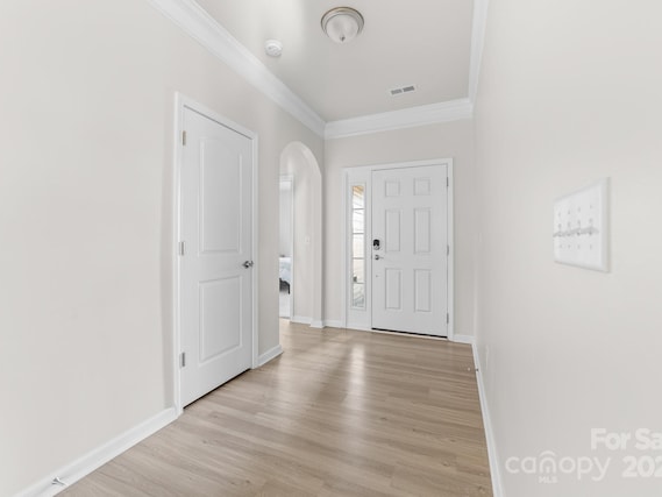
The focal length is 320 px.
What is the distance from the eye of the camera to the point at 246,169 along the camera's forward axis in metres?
2.73

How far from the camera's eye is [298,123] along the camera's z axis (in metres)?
3.56

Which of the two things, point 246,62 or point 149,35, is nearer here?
point 149,35

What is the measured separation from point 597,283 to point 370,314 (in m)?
3.56

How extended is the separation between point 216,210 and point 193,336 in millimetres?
913

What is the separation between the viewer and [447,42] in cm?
246

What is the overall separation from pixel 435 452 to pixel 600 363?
1520 mm

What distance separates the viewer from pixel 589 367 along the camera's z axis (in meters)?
0.52

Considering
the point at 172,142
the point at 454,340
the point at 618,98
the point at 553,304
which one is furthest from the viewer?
the point at 454,340

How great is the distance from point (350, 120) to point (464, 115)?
4.29ft

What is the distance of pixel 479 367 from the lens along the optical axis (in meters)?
2.49

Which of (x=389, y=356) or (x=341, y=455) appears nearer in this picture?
(x=341, y=455)

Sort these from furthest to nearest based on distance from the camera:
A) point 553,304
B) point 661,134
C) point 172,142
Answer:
1. point 172,142
2. point 553,304
3. point 661,134

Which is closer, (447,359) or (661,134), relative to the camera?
(661,134)

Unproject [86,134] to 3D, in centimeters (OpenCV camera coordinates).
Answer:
(-119, -56, 162)

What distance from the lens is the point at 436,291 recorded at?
3.62 m

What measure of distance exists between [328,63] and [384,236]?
1.93 metres

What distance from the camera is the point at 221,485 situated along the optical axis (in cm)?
150

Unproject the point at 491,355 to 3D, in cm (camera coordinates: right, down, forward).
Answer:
(88, 58, 175)

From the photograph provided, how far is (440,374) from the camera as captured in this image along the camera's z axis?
2.67 meters

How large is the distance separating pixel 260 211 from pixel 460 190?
214 cm

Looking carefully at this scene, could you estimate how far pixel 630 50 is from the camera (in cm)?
40

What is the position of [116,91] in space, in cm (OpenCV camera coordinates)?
(-113, -83, 175)
